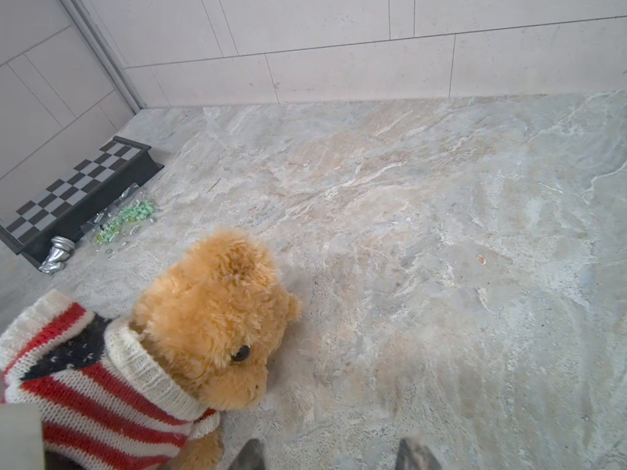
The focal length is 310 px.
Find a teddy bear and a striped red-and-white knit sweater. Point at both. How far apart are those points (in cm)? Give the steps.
Teddy bear: pixel (132, 383), depth ~ 18.7 cm
Striped red-and-white knit sweater: pixel (120, 418), depth ~ 18.5 cm
Offset in the image plane ~ 2.0 cm
Depth offset = 18.7 - 18.5 = 0.2 cm
Total distance = sqrt(offset in the image plane**2 + depth offset**2) = sqrt(2.0**2 + 0.2**2) = 2.0 cm
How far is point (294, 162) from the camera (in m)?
0.49
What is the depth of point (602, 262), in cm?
29.1
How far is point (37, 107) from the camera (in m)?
0.63
